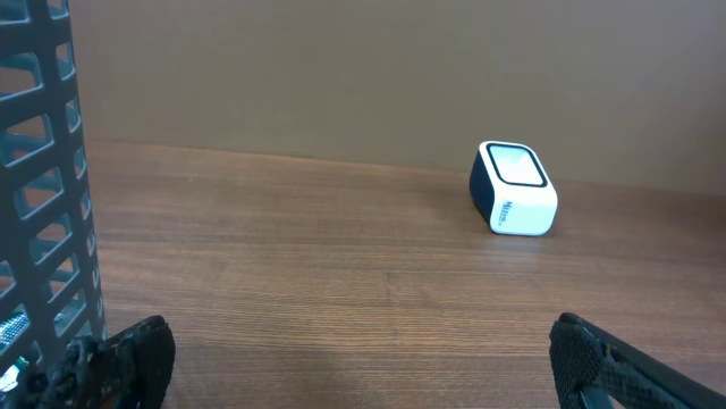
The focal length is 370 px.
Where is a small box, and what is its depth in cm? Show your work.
Location: (511, 185)
Opposite edges: (470, 188), (553, 188)
Span in the image = 553 - 470 = 83 px
Physical span ≈ 10.9 cm
Depth = focal length * physical span / span in the image = 370 * 10.9 / 83 = 48.6 cm
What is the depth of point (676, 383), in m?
0.063
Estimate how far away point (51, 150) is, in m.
0.147
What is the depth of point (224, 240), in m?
0.401
